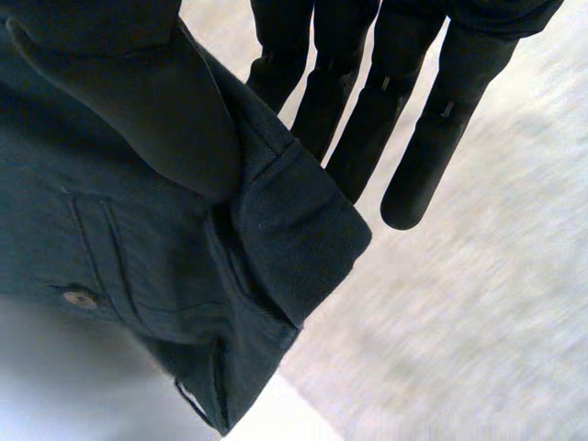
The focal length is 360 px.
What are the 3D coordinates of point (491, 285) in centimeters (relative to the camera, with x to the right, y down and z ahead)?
(29.8, 10.0, 53.3)

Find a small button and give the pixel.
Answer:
(79, 298)

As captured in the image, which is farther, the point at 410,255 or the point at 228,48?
the point at 228,48

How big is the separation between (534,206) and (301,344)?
16.22 inches

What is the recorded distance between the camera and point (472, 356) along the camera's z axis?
52.9cm

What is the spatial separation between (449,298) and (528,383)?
0.509ft

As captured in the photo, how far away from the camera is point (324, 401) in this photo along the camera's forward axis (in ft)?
1.86

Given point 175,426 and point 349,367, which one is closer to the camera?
point 175,426

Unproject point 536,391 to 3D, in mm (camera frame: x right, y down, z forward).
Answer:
(347, 247, 507)

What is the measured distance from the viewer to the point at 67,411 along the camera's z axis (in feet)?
1.10

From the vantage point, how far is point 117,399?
383 mm

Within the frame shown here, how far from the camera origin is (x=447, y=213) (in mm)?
557

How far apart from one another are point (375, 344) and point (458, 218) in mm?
233

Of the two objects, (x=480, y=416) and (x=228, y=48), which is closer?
(x=480, y=416)

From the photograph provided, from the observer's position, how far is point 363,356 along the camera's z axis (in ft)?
1.84

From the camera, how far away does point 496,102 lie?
55.9 cm

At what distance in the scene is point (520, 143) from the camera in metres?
0.55

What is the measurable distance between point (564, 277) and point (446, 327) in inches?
7.09
